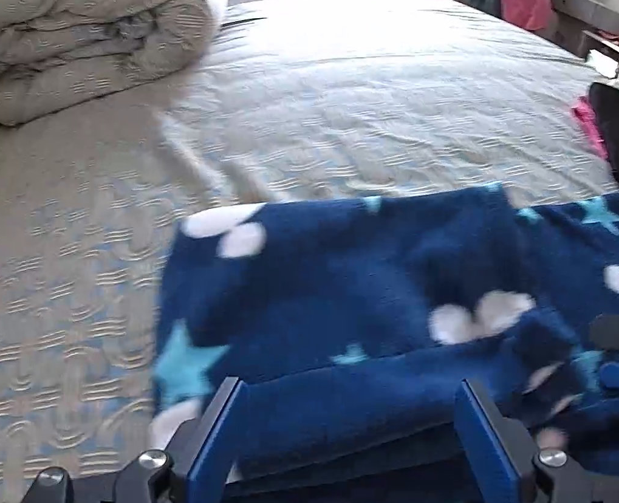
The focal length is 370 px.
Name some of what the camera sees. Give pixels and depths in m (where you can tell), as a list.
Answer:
- pants [367, 302]
- bed [63, 332]: 0.276 m
- rolled duvet [87, 28]: 0.538 m

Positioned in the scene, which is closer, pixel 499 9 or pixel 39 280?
pixel 39 280

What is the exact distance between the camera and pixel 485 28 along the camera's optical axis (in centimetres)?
83.3

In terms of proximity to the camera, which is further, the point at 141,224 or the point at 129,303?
the point at 141,224

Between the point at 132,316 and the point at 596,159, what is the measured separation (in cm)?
55.0

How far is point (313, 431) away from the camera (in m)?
0.147

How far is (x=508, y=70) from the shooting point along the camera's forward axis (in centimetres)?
58.0

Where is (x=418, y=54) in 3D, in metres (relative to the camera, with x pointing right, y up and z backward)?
(0.194, 0.381, -0.621)

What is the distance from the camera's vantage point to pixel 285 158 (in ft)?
1.285

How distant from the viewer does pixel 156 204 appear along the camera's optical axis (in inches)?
14.47

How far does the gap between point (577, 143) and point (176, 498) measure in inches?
21.65

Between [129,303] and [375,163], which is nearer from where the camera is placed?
[129,303]

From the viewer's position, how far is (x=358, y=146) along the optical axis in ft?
1.301

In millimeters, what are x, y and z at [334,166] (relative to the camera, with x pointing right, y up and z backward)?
(24, 87, -375)

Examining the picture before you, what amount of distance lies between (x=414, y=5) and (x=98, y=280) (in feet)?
4.015

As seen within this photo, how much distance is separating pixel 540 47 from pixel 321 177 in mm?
857

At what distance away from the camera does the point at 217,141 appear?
43.4 cm

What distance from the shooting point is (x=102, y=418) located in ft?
0.737
